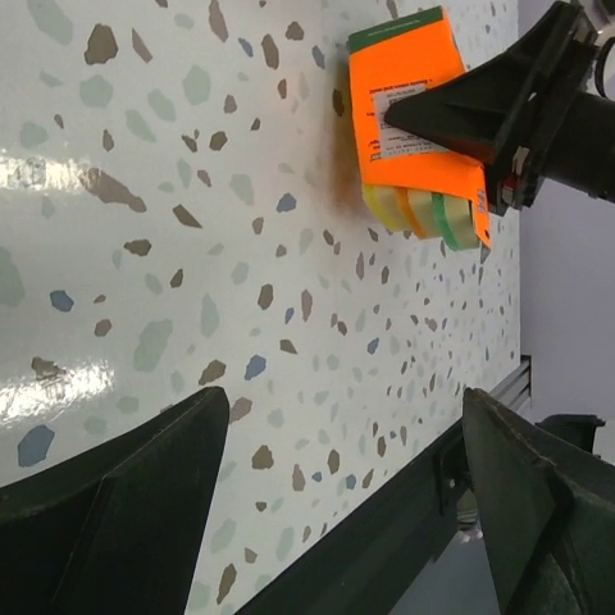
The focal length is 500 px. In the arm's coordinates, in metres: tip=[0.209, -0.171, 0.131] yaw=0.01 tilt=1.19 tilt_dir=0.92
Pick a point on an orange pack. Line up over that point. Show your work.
Orange pack: at (406, 57)
Where the gripper would land: (106, 364)
Error right in the image: about 0.171 m
Error up in the image: about 0.188 m
Image right, in the arm's axes = (cos(yaw), sin(yaw)) = (cos(0.01), sin(0.01)) = (1.000, 0.010)
Image up, in the arm's axes = (-sin(yaw), cos(yaw)) = (-0.010, 1.000)
Move = error right * image right + error up * image up = 0.171 * (1.000, 0.010) + 0.188 * (-0.010, 1.000) = (0.169, 0.190) m
New position = tip + move = (0.209, -0.171) + (0.169, 0.190) = (0.378, 0.019) m
Length of the move = sqrt(0.169^2 + 0.190^2) = 0.254 m
Lined up to begin with (within 0.02 m)? 0.254 >= 0.02, so no
